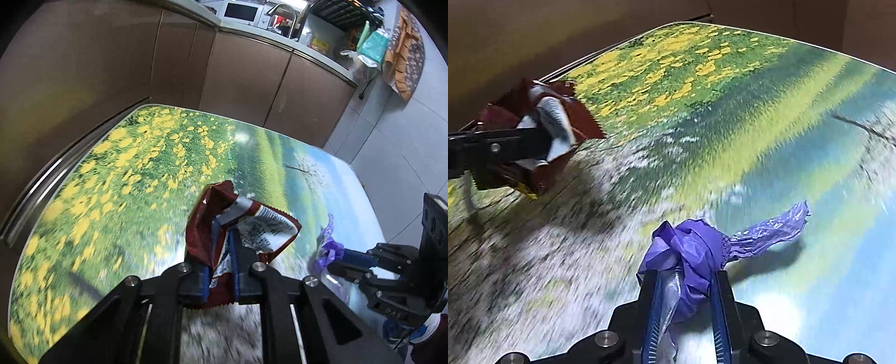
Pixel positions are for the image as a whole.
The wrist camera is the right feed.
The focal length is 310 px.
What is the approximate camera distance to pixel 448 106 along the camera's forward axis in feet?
1.276

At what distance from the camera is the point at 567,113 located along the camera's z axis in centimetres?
15.5

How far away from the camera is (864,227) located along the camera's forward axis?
0.146m

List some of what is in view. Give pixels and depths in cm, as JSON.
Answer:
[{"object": "knotted purple plastic bag", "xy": [693, 250], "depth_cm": 11.4}]

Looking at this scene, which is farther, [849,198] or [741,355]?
[849,198]

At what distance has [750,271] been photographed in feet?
0.476

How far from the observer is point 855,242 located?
14.1cm

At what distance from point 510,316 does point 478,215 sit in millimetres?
110

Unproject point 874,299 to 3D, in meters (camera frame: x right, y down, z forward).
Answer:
(0.097, 0.056, 0.117)

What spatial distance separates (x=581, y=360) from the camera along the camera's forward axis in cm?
6.2

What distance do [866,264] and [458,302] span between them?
0.250 meters

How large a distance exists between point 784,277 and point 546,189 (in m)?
0.141

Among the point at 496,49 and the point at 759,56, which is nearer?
the point at 759,56

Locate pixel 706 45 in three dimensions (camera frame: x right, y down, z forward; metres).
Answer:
(0.041, -0.172, 0.361)

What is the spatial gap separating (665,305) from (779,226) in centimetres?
6.4

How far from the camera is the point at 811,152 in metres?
0.193

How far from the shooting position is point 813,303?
12.5 centimetres
